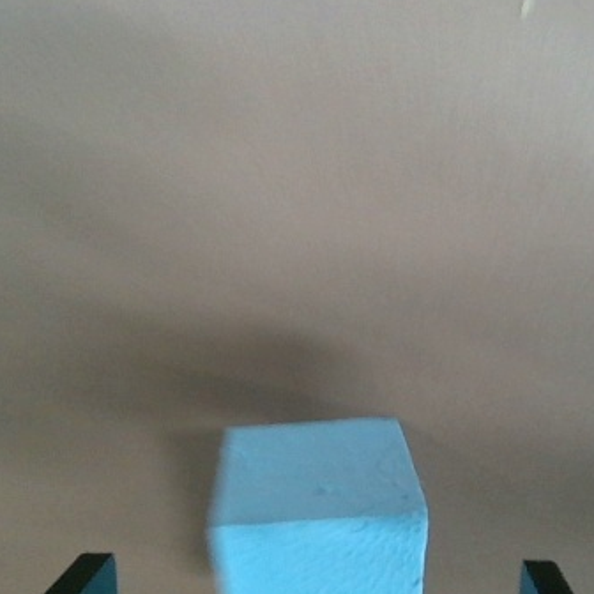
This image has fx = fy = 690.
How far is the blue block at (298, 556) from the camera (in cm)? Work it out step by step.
Physical size ≈ 4.8 cm
Endpoints: (213, 564), (426, 546)
Size in the image = √((426 − 213)² + (564 − 546)²) = 214 px
Depth = focal length × physical size / size in the image = 690 × 4.8 / 214 = 15.5 cm
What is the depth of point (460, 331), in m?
0.219
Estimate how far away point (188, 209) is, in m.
0.198
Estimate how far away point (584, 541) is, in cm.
25.0
